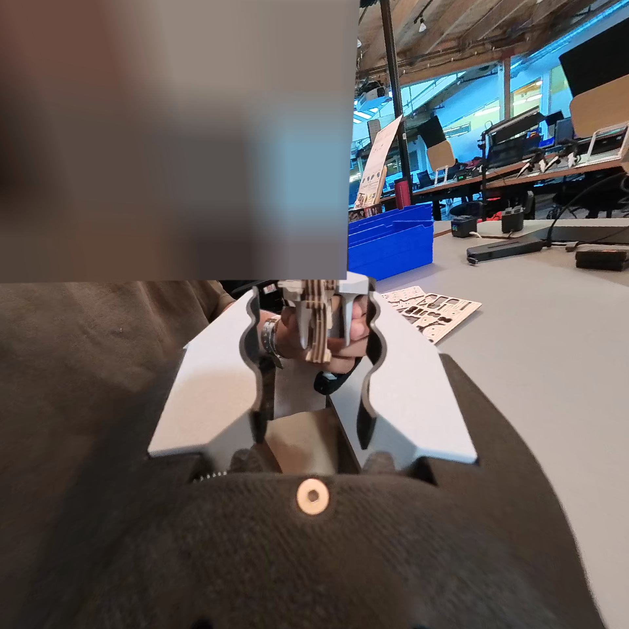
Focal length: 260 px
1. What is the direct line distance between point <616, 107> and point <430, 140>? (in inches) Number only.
57.5
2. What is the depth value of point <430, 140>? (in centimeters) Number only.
258.6
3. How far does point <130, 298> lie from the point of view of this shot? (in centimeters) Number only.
22.0
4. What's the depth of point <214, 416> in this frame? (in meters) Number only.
0.069
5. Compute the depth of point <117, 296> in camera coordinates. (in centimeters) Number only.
20.9
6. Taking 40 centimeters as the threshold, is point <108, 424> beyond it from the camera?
nope
